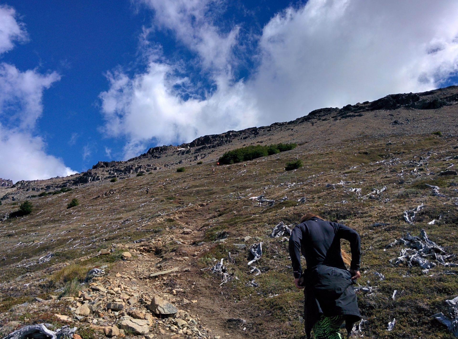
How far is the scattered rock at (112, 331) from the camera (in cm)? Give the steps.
Endpoints: (103, 330), (119, 330)
Actual size ≈ 33.5 cm
Size in the image = 119 - 103 = 16 px
Focal length ≈ 260 px
Distance from the camera = focal length · actual size / size in the image = 260 · 33.5 / 16 = 544.4 cm
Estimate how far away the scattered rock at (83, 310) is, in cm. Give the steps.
Endpoints: (75, 310), (90, 310)
Actual size ≈ 35.8 cm
Size in the image = 90 - 75 = 15 px
Distance from the camera = focal length · actual size / size in the image = 260 · 35.8 / 15 = 620.5 cm
